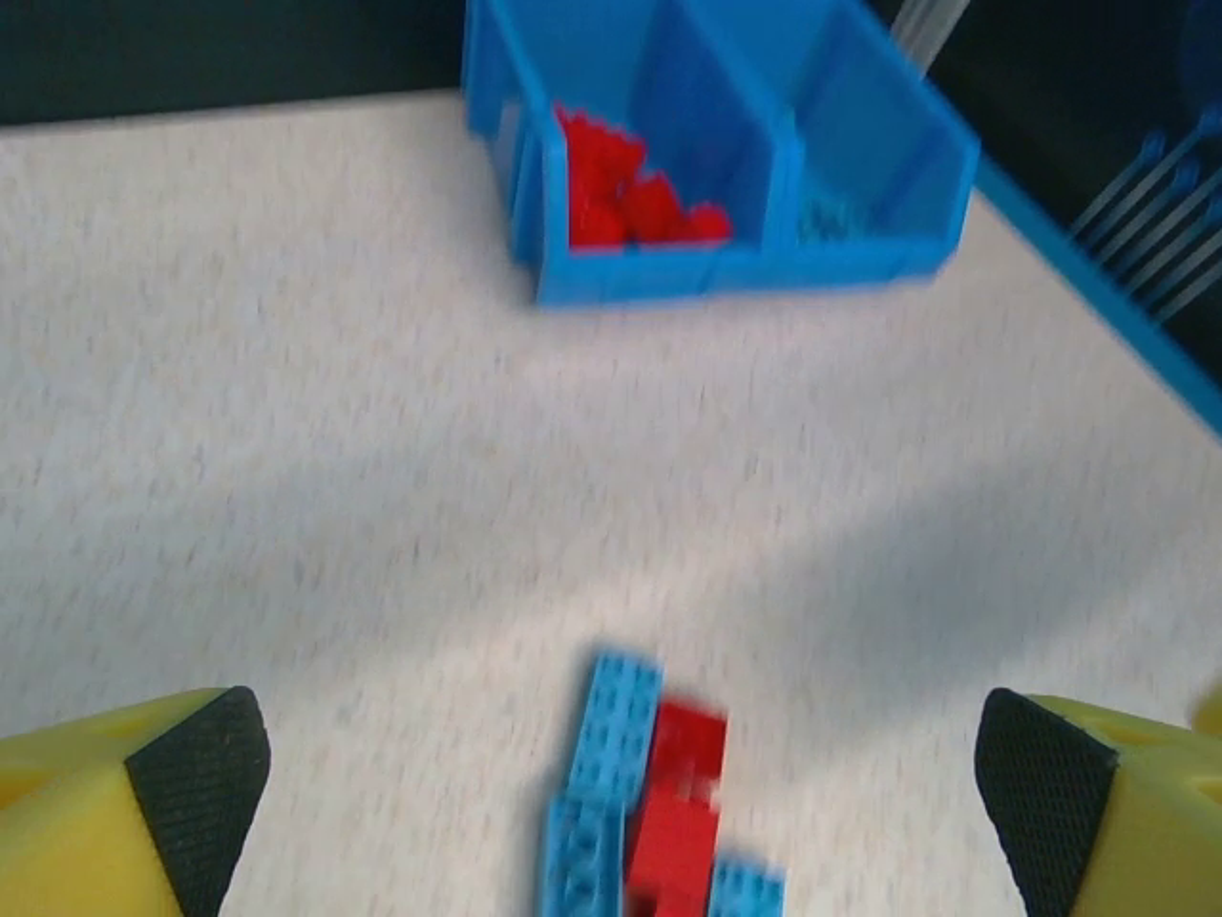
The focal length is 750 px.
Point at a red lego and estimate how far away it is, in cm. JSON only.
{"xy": [673, 835], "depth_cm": 29.9}
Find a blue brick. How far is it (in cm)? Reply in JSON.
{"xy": [583, 841], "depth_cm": 29.9}
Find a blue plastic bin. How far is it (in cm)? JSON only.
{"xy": [799, 142], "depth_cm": 44.8}
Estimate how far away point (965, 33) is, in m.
0.722
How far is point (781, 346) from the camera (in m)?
0.511
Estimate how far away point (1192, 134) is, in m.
0.586
